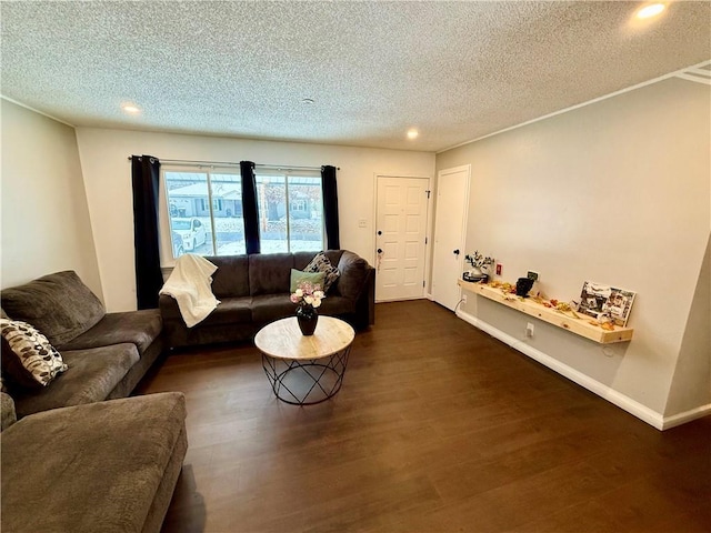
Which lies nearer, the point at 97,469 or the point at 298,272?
the point at 97,469

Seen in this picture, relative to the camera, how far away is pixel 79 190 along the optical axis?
328cm

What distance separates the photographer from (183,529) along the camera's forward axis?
1354 millimetres

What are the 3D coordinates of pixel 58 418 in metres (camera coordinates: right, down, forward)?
(-1.42, 0.73, 1.37)

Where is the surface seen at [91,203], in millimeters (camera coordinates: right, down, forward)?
(-3154, -750, 3428)

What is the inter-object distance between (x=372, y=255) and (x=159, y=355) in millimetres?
3030

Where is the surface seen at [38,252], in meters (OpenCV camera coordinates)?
(-2.90, -0.13, 2.62)

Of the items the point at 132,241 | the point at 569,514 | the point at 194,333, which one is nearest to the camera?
the point at 569,514

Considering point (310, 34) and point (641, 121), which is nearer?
point (310, 34)

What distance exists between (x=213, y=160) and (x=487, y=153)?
11.4 feet

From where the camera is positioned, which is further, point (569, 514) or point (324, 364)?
point (324, 364)

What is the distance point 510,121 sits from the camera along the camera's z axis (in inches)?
117

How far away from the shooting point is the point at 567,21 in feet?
4.58

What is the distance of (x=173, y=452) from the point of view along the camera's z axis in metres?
1.43

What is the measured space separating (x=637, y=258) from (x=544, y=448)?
153 centimetres

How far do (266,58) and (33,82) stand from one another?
1.83 metres

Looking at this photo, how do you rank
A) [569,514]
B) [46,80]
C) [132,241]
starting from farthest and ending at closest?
[132,241], [46,80], [569,514]

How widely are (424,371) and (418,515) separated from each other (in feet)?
4.47

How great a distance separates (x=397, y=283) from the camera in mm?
4812

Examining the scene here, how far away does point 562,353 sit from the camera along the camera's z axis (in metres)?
2.68

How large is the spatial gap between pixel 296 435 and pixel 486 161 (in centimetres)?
356

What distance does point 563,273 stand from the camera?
2.66 metres

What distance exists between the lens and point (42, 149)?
9.02 ft
